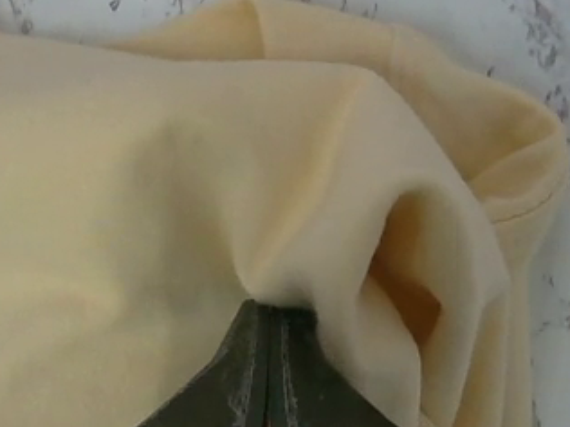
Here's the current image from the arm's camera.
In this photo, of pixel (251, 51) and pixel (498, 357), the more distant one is pixel (251, 51).
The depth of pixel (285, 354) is 11.2 centimeters.
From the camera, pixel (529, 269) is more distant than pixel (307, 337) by 2.5 centimeters.
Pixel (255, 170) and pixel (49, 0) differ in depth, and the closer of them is pixel (255, 170).
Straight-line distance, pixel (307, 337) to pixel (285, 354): 1.0 centimeters.
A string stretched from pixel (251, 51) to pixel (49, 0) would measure 6.1 centimeters.
